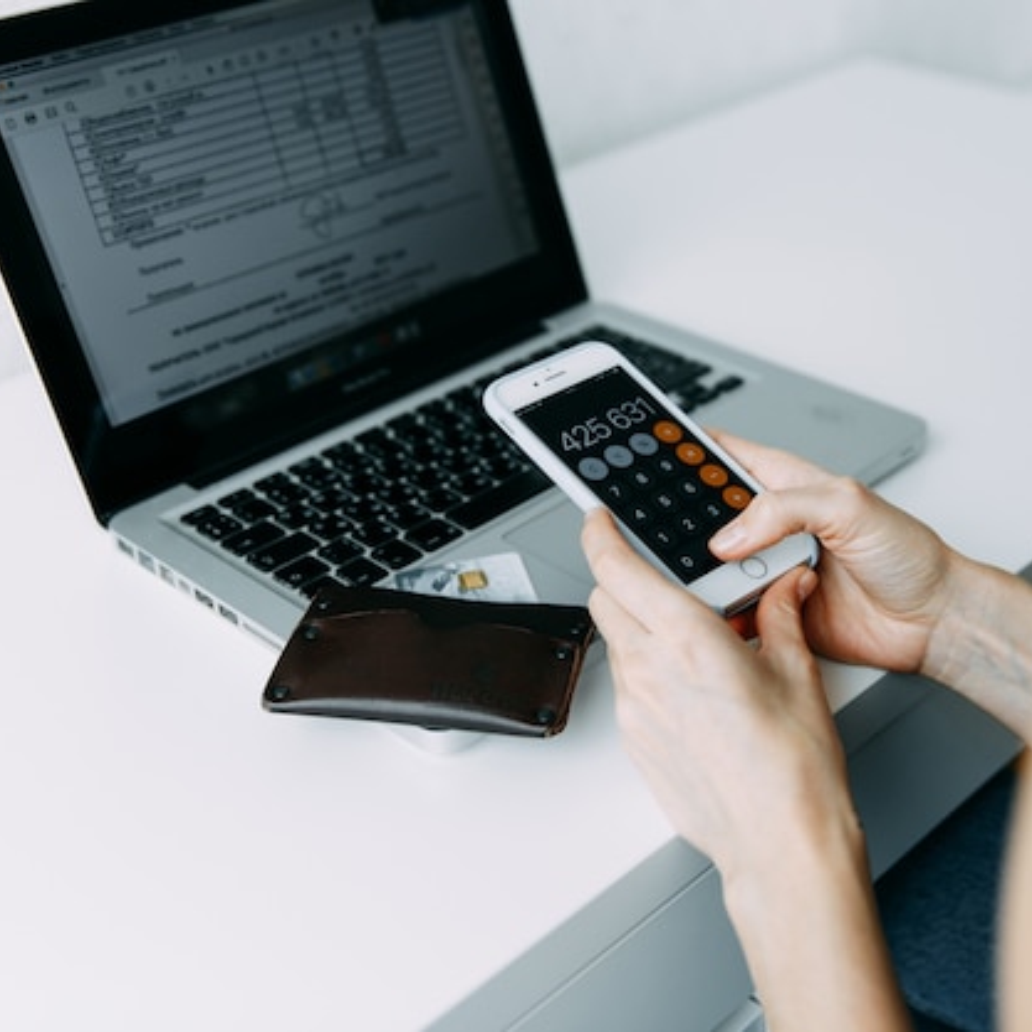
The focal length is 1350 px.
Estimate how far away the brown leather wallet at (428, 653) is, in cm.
51.2
